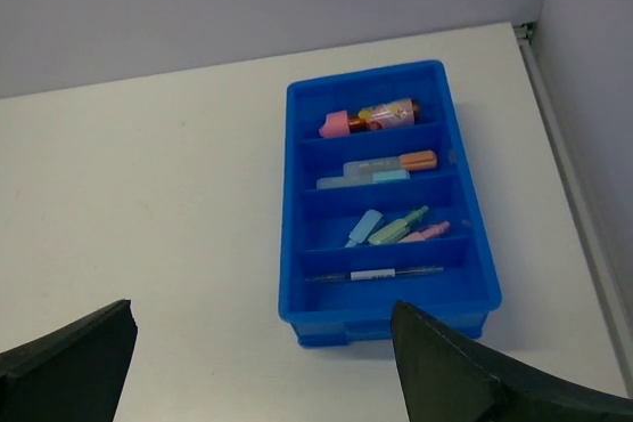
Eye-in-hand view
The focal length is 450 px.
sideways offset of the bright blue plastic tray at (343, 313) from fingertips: 2.5 inches to the right.
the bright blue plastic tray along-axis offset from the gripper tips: 5.6 inches.
